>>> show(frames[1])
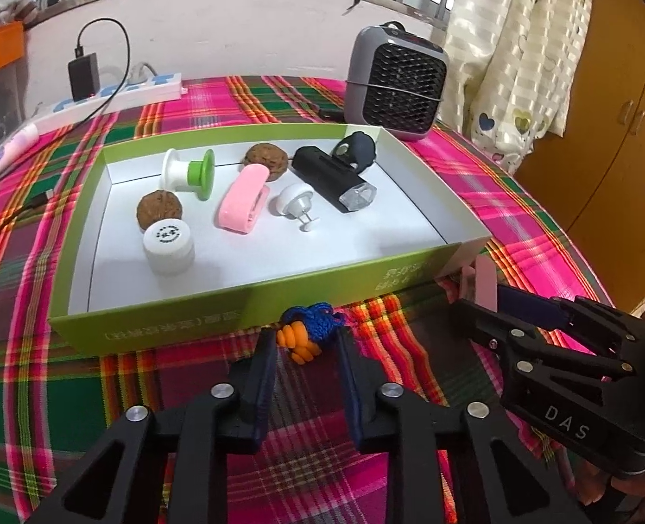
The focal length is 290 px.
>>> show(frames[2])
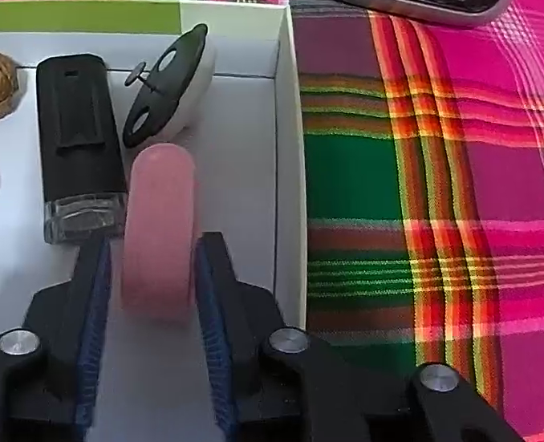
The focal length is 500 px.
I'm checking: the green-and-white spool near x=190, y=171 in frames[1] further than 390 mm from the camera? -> no
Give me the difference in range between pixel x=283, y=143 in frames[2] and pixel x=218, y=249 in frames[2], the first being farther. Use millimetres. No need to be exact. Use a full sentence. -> Pixel x=283, y=143 in frames[2] sits deeper in the scene than pixel x=218, y=249 in frames[2], by 38 mm.
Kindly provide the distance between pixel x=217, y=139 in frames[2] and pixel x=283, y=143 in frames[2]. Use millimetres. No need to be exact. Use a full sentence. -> Pixel x=283, y=143 in frames[2] lies at a distance from pixel x=217, y=139 in frames[2] of about 27 mm.
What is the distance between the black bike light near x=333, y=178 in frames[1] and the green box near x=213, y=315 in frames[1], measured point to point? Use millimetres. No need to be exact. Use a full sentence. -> Measured point to point, the black bike light near x=333, y=178 in frames[1] and the green box near x=213, y=315 in frames[1] are 127 mm apart.
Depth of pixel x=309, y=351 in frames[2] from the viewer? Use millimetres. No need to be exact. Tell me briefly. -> The camera depth at pixel x=309, y=351 in frames[2] is 85 mm.
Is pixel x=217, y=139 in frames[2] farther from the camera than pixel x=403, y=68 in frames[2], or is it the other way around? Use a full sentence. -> Of the two, pixel x=217, y=139 in frames[2] and pixel x=403, y=68 in frames[2], the farther is pixel x=403, y=68 in frames[2].
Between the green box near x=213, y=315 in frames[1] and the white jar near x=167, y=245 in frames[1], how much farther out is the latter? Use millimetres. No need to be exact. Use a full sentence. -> The white jar near x=167, y=245 in frames[1] is farther from the camera than the green box near x=213, y=315 in frames[1] by 21 mm.
